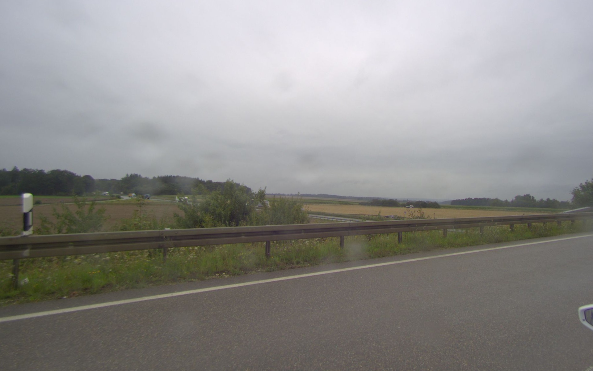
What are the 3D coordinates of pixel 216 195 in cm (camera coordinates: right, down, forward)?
(-313, 29, 1148)

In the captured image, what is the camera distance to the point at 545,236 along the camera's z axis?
33.1ft

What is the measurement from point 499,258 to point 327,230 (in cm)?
372

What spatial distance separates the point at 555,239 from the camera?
9.18 m

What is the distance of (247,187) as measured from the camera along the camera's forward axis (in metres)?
12.6

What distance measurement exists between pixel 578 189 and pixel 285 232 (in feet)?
112

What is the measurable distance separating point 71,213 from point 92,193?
3.10ft

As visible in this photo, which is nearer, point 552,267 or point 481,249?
point 552,267

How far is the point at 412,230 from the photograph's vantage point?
8932 mm

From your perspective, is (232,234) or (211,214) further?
(211,214)

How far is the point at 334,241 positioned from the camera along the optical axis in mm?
7497

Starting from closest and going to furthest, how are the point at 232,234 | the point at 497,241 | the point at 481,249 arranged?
the point at 232,234, the point at 481,249, the point at 497,241

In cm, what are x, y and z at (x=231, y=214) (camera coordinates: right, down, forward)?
(-250, 96, 1137)

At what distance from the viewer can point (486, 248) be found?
7.72 meters

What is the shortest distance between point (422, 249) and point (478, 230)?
3334 mm

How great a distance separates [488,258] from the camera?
6558mm

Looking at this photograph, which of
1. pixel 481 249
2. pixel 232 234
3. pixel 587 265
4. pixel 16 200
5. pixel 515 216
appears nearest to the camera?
pixel 16 200

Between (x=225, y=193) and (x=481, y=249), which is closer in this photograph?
(x=481, y=249)

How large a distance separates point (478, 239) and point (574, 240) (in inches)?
123

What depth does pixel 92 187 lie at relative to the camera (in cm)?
1145

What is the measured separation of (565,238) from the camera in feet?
31.6

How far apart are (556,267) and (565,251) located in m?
2.37

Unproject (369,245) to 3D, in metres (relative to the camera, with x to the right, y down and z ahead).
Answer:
(1.76, 1.38, 7.51)
